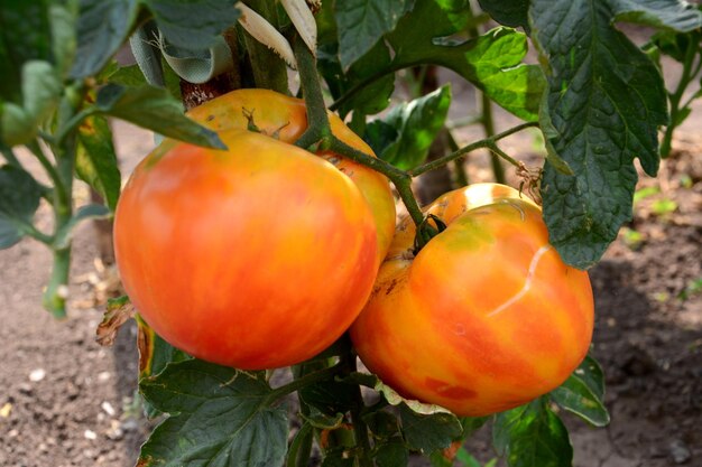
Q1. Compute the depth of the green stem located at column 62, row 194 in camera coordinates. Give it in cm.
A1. Its depth is about 44.3 cm.

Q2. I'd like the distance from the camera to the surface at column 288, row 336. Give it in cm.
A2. Approximately 50.4 cm.

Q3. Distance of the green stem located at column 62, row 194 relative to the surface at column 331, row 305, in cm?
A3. My estimate is 11.5 cm.

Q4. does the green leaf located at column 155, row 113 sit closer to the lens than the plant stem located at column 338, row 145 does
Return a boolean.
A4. true

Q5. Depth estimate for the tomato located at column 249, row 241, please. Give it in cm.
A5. I'd say 48.1 cm.

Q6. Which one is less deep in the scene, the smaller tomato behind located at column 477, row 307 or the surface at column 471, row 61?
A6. The smaller tomato behind located at column 477, row 307 is closest.

